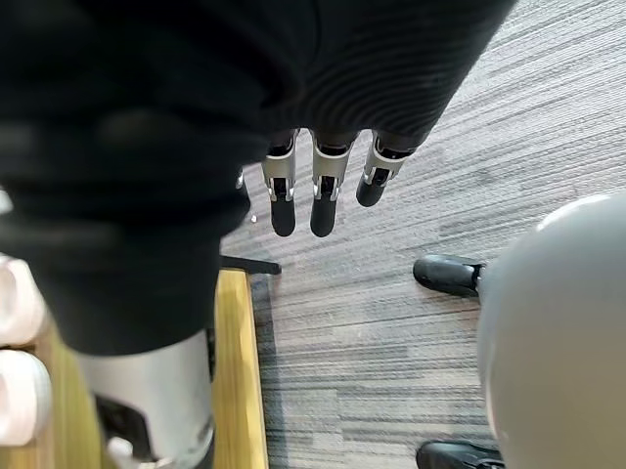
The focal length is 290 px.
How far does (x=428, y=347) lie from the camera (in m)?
0.531

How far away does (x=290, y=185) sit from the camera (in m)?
0.143

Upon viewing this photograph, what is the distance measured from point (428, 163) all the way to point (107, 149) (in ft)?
1.980

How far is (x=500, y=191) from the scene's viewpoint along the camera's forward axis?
50.3 cm

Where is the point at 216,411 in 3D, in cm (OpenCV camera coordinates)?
(-17.7, 33.5, 59.2)

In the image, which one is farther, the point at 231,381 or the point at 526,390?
the point at 231,381

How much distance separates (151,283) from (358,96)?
2.11 inches

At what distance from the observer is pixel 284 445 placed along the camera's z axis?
2.132 ft

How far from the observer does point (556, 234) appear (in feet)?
0.472

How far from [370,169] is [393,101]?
7.3 centimetres

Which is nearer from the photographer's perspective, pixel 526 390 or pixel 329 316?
pixel 526 390

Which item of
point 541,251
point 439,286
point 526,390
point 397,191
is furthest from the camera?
point 397,191

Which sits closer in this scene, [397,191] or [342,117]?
[342,117]

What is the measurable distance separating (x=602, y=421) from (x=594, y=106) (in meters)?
0.566

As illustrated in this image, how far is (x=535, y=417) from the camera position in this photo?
11.5 cm

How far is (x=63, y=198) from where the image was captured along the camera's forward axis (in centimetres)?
4.0

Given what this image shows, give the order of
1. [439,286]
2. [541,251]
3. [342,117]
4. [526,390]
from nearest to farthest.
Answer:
1. [342,117]
2. [526,390]
3. [541,251]
4. [439,286]

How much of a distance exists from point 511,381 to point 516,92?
0.568 m

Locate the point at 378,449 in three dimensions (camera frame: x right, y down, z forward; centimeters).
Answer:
(13.7, 38.6, 55.4)

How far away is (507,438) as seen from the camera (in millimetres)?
135

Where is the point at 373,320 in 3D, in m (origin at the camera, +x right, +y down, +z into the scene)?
(0.134, 0.150, 0.582)

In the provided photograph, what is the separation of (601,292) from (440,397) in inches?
19.03

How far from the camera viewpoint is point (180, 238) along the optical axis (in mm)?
47
